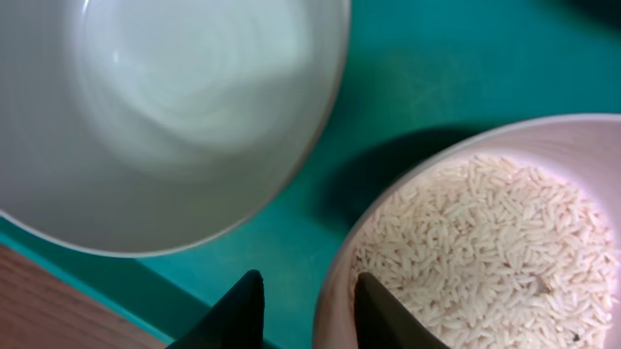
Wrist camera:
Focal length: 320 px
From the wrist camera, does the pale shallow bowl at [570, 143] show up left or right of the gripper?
For the pale shallow bowl at [570, 143], it's right.

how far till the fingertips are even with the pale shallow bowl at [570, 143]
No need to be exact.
2 cm from the fingertips.

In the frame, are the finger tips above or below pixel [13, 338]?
The finger tips appear above pixel [13, 338] in the frame.

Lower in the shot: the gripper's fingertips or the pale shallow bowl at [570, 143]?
In the shot, the gripper's fingertips appear lower than the pale shallow bowl at [570, 143].

